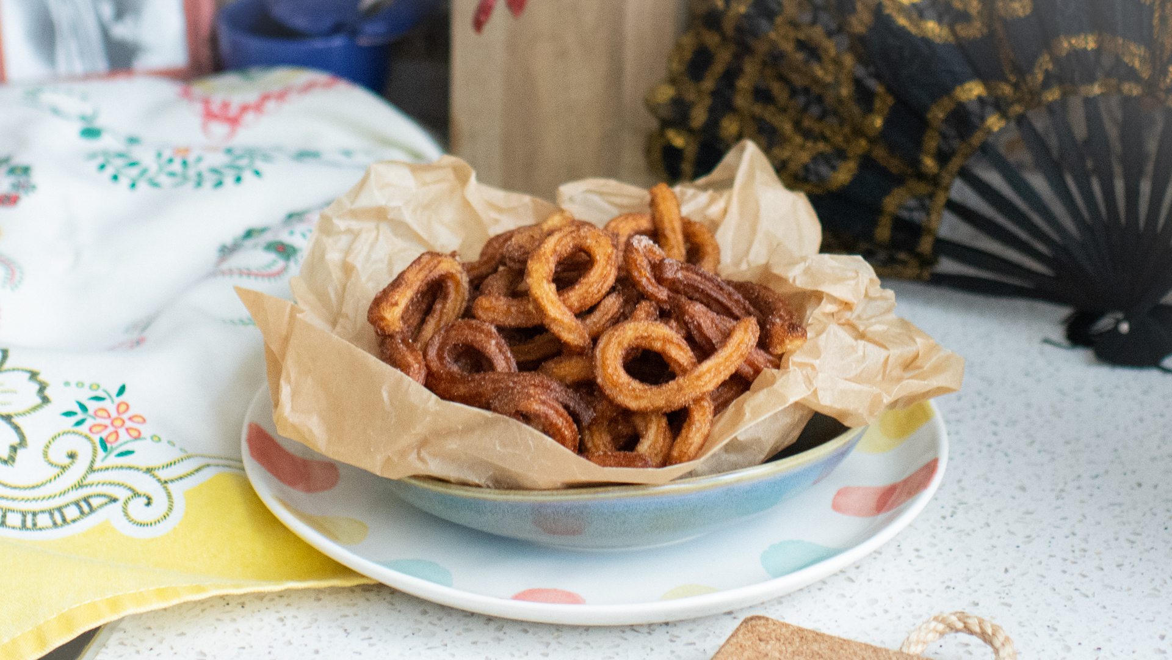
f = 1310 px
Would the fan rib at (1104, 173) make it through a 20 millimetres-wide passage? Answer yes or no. Yes.
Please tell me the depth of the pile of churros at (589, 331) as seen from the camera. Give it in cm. About 53.8 centimetres.
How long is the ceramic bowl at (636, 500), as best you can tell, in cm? About 16.7 centimetres.
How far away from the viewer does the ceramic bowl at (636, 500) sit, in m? About 0.462 metres.
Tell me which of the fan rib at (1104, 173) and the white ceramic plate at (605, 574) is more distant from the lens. The fan rib.
